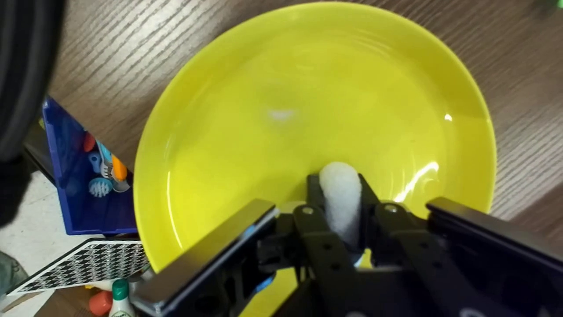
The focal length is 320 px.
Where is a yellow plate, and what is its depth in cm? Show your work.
Location: (281, 75)
Opposite edges: (136, 154), (481, 92)
Span in the image = √((481 − 136)² + (154 − 92)²) = 351 px
True span ≈ 16.4 cm
Distance = focal length × true span ÷ span in the image = 320 × 16.4 ÷ 351 = 15.0 cm
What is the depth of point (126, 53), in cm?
15.0
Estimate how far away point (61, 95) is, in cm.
15.2
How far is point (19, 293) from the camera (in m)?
0.549
